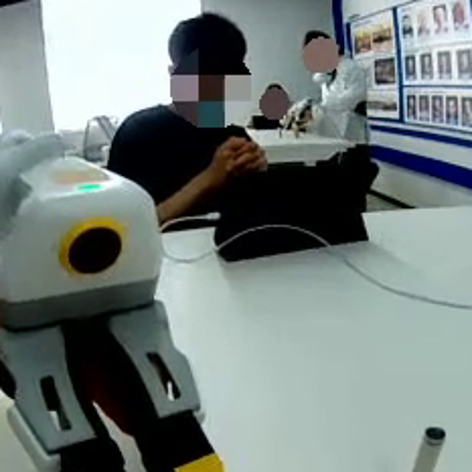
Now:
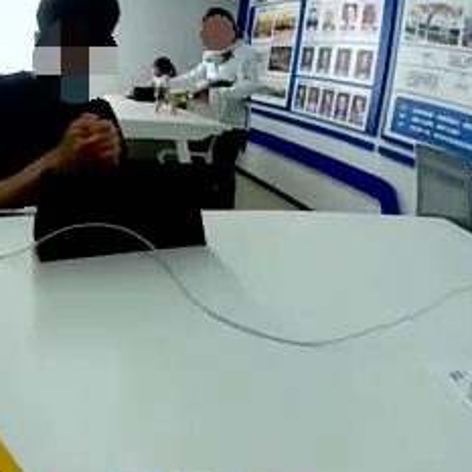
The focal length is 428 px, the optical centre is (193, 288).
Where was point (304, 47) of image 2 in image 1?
[405, 56]
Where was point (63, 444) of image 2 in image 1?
[293, 390]
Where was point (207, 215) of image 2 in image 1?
[365, 216]
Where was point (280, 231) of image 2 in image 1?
[429, 222]
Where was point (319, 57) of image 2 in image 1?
[421, 64]
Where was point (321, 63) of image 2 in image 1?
[424, 70]
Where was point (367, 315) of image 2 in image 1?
out of view
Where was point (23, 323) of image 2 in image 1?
[228, 307]
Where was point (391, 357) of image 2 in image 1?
out of view
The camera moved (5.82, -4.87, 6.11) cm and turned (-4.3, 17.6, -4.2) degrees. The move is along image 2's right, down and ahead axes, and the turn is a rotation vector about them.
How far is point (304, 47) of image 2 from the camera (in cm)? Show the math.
Match in image 1: (405, 56)
Lens distortion: too large to triangulate
Depth by eye ≈ 311.4 cm
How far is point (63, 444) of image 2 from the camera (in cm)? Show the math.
Match in image 1: (293, 390)
Lens distortion: too large to triangulate
Depth by eye ≈ 26.1 cm
